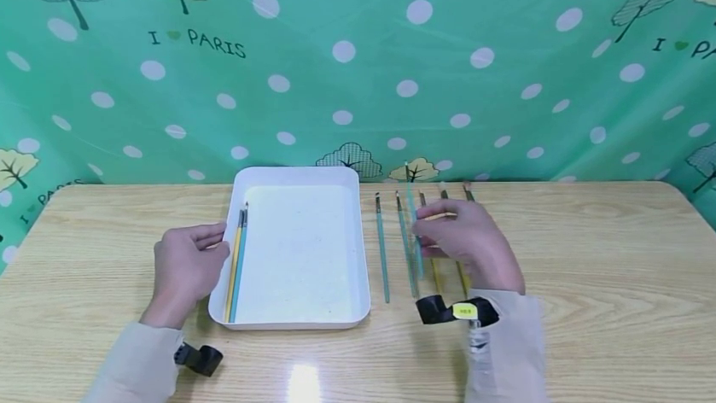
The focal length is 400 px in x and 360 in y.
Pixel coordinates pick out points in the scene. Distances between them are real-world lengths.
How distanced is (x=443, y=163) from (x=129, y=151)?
469 mm

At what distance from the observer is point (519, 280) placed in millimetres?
388

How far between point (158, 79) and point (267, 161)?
0.201 metres

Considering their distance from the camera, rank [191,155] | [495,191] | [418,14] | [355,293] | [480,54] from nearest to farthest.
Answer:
[418,14] < [480,54] < [355,293] < [191,155] < [495,191]

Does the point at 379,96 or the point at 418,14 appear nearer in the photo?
the point at 418,14

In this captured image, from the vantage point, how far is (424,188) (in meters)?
0.648

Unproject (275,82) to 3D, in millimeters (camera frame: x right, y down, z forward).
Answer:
(-100, -160, 470)

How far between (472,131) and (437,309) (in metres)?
0.290

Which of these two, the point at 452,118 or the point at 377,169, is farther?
the point at 377,169

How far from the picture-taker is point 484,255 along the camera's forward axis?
38.7 cm

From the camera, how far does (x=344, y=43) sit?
43.0cm

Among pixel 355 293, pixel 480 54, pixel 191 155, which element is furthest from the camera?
pixel 191 155

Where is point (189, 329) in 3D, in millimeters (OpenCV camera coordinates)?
(-202, 171, 471)

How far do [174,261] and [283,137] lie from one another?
9.36 inches

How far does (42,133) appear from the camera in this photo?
1.750ft

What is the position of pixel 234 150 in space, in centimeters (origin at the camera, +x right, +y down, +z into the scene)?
(-18.5, -8.5, 57.9)

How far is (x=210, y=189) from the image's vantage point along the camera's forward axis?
2.034 ft

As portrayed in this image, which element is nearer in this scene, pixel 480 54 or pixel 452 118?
pixel 480 54

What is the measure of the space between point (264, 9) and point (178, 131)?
0.233 metres

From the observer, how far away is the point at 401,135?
555 millimetres

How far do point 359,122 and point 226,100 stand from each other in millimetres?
178

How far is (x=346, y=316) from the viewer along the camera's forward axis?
0.491 metres

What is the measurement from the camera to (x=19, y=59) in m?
0.429
